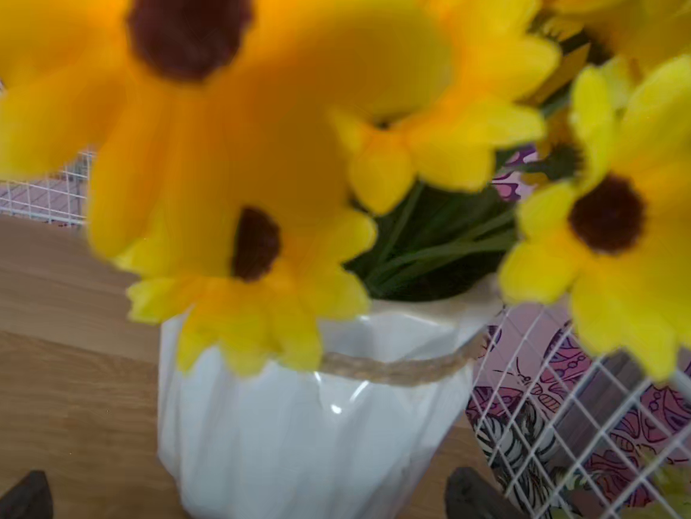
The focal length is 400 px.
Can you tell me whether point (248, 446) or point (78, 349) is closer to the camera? Point (248, 446)
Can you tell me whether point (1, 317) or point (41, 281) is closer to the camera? Point (1, 317)
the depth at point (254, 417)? 89 mm
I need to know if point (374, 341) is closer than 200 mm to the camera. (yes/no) Yes
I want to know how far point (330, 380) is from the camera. 84 mm
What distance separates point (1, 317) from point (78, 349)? 39 mm
